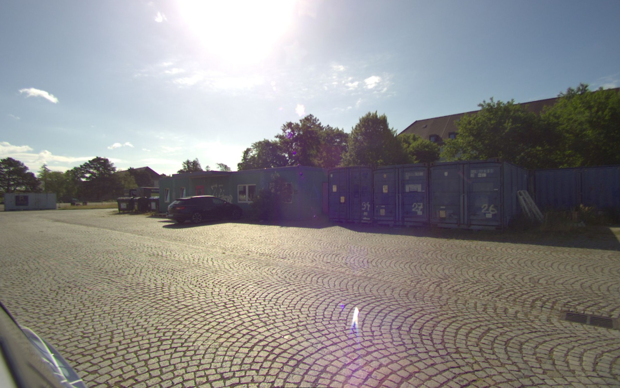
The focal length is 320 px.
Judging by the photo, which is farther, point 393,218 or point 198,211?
point 198,211

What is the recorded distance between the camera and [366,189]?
14677 millimetres

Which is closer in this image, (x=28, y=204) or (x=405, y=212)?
(x=405, y=212)

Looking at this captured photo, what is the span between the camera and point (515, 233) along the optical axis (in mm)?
10906

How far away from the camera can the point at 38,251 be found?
352 inches

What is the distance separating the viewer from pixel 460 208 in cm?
1210

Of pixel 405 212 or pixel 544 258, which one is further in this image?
pixel 405 212

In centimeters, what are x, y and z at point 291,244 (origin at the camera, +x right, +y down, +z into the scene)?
(-42, 151, 969)

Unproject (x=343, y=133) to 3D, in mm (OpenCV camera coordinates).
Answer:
(9344, -14041, 78233)

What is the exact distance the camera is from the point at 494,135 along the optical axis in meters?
27.8

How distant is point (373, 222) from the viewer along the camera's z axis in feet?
47.3

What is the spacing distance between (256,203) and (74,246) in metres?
9.01

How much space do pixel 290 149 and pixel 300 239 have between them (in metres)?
41.1

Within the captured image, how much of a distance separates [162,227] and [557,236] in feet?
52.7

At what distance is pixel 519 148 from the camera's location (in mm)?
26564

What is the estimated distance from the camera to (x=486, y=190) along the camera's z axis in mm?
11536

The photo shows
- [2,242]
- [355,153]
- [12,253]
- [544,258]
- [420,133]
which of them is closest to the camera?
[544,258]

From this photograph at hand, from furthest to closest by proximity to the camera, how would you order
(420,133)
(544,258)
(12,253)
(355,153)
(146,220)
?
(420,133) > (355,153) > (146,220) > (12,253) > (544,258)

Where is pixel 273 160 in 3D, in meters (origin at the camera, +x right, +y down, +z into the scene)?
(-5.12, -4.97, 50.96)

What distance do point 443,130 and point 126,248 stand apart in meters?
72.8

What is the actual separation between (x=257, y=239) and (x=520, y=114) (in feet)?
90.1

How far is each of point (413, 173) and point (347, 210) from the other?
358 cm

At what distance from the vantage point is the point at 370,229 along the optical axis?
12785 mm
